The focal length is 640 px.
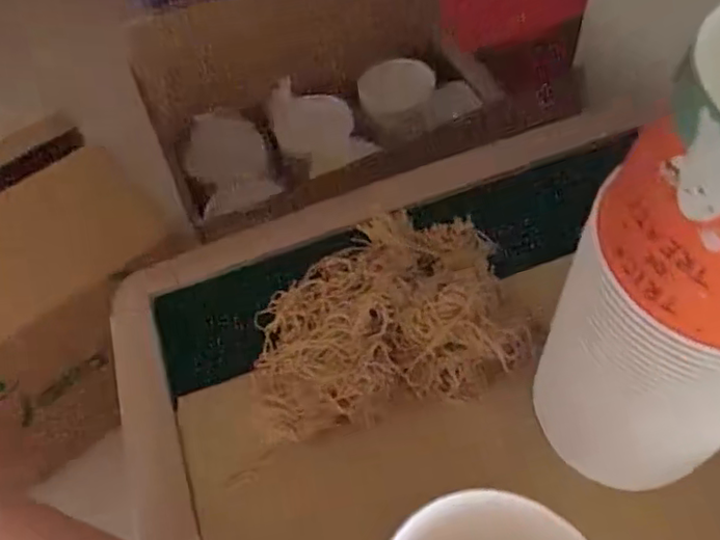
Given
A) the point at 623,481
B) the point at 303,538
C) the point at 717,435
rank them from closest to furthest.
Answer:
1. the point at 717,435
2. the point at 623,481
3. the point at 303,538

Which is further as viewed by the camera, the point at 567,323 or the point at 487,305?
the point at 487,305

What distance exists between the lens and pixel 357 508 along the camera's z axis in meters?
0.637

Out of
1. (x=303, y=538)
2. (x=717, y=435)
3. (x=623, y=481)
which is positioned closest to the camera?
(x=717, y=435)

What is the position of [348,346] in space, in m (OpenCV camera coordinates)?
(-0.011, 0.077, 0.645)

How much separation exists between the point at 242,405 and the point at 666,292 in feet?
1.387

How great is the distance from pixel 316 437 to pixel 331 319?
12.0 centimetres

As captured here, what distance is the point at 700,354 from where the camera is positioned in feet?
1.528

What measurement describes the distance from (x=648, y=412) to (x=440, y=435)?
0.684ft

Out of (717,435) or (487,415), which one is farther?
(487,415)

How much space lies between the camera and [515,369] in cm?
63.2

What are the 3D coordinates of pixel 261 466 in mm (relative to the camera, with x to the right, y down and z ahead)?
(-97, 193, 627)

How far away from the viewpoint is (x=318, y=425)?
63.1 cm

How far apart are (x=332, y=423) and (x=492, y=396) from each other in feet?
0.530

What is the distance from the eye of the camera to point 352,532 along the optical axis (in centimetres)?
63.2

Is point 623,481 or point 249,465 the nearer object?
point 623,481

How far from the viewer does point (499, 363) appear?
0.631 meters

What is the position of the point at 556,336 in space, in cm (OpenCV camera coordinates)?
(16.1, 5.5, 52.6)

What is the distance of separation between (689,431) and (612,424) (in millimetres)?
56

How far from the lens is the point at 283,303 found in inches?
27.38

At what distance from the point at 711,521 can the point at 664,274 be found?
369mm

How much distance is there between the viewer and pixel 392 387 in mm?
633

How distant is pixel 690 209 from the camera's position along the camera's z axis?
0.310 m
